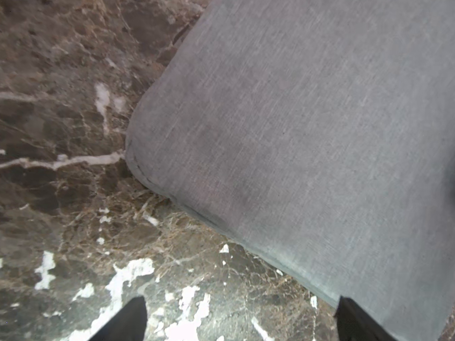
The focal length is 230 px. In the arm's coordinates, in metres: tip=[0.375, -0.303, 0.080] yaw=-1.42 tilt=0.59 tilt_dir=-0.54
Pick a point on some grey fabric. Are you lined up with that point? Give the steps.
Grey fabric: at (302, 128)
Where the gripper would land: (203, 256)
Offset right in the picture ≈ 0.060 m
Offset up in the picture ≈ 0.081 m
Picture right, in the arm's axes = (cos(yaw), sin(yaw)) = (cos(-1.42), sin(-1.42)) = (0.150, -0.989)
Picture up, in the arm's axes = (-sin(yaw), cos(yaw)) = (0.989, 0.150)
Move = offset right · picture right + offset up · picture up = 0.060 · (0.150, -0.989) + 0.081 · (0.989, 0.150) = (0.089, -0.047) m
Goal = tip + move = (0.375, -0.303) + (0.089, -0.047) = (0.464, -0.350) m
Length of the move = √(0.089² + (-0.047)²) = 0.101 m
Lined up (within 0.02 m)? 0.101 ≥ 0.02, so no
